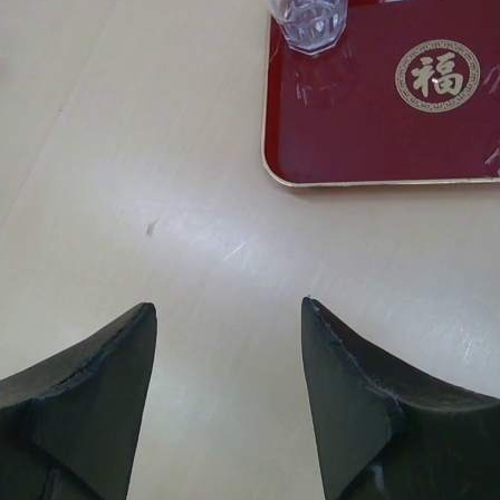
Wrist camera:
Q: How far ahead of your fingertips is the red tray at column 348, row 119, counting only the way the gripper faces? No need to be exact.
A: Roughly 0.20 m.
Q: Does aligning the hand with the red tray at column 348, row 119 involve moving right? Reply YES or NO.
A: YES.
